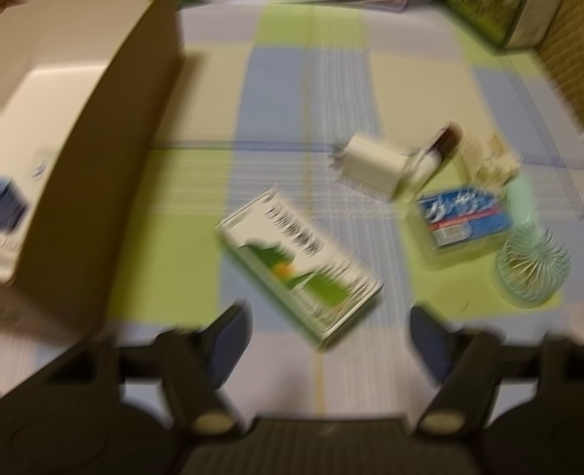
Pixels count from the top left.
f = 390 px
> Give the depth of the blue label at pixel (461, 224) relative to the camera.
28.7 centimetres
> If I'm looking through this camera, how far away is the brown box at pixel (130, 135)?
29.4 centimetres
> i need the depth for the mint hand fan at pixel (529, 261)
26.9 centimetres
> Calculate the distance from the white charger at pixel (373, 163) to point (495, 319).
16.4 centimetres
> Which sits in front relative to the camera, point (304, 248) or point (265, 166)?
point (304, 248)
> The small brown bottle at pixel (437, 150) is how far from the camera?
34.1 centimetres
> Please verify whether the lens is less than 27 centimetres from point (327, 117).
no
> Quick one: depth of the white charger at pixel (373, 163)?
31.0 centimetres
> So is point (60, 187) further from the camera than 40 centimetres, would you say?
no
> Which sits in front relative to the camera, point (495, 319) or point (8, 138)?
point (495, 319)
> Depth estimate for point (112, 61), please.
23.5 centimetres
